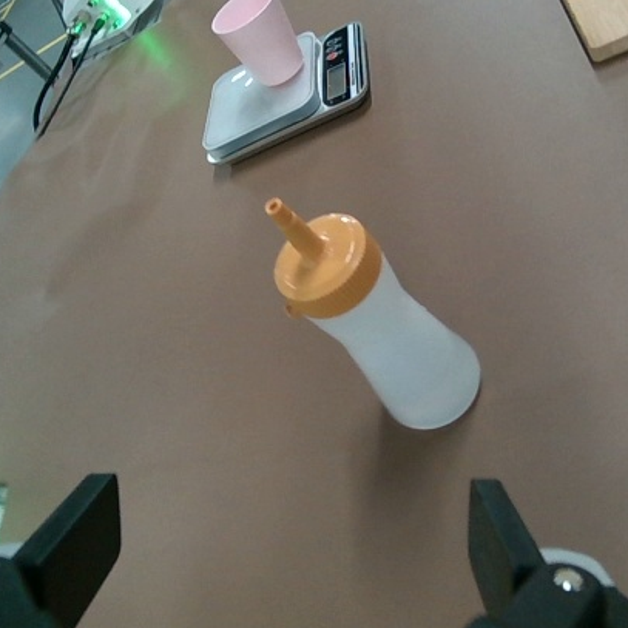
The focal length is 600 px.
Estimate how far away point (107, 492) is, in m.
0.141
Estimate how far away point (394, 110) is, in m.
0.593
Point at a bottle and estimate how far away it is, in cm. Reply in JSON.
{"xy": [332, 273], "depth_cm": 26.5}
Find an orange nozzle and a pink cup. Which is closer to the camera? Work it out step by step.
Orange nozzle: pixel (306, 239), depth ≈ 26.7 cm
Pink cup: pixel (253, 27), depth ≈ 59.4 cm
Comparison: 26.7 < 59.4
Closer: orange nozzle
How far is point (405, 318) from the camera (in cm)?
31.2
